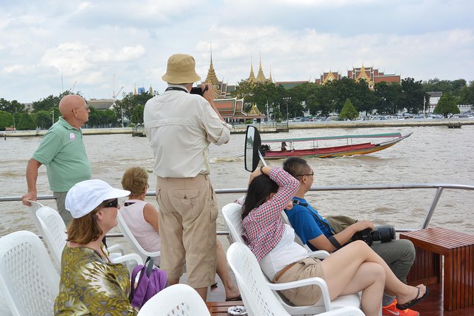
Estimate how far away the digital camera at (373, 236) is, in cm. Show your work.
Edges: (350, 240), (395, 231)
Real size ≈ 27.4 cm
Size in pixels = sqrt((395 - 350)^2 + (240 - 231)^2) = 46 px
Focal length ≈ 500 px
Distance = focal length * real size / size in pixels = 500 * 27.4 / 46 = 297.8 cm
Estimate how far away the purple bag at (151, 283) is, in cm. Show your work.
Edges: (130, 302), (165, 272)
Real size ≈ 16.9 cm
Size in pixels = sqrt((165 - 130)^2 + (302 - 272)^2) = 46 px
Distance = focal length * real size / size in pixels = 500 * 16.9 / 46 = 183.7 cm
